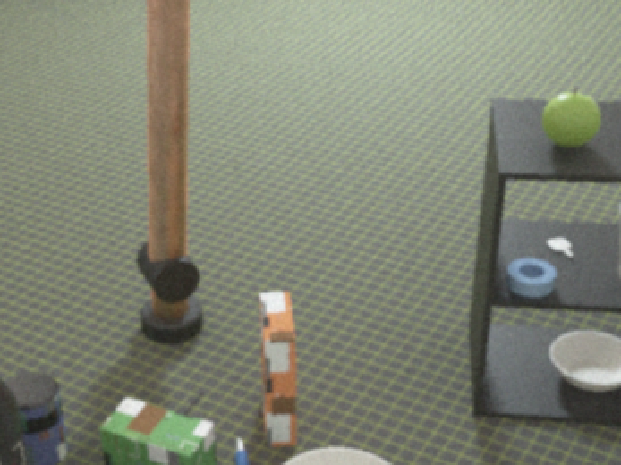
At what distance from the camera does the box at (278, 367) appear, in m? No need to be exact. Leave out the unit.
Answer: 1.4
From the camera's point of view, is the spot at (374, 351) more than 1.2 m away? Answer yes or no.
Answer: yes
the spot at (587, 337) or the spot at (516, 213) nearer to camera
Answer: spot at (587, 337)
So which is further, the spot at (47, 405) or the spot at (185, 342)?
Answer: spot at (185, 342)
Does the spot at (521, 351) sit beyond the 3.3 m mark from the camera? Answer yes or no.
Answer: no
